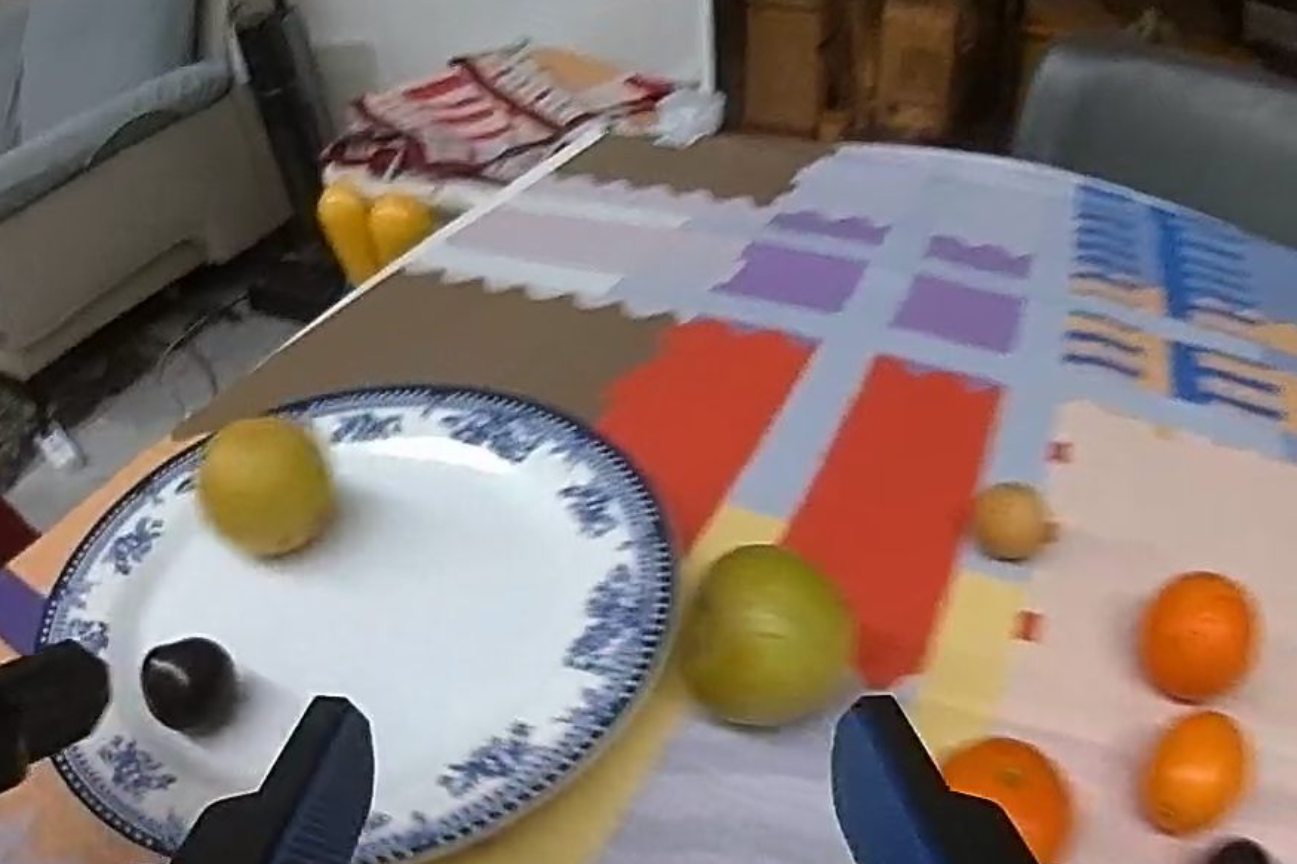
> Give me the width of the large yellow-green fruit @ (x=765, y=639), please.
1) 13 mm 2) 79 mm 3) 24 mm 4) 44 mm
4
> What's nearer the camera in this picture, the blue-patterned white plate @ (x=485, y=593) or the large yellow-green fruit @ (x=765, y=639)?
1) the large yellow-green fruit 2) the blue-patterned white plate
1
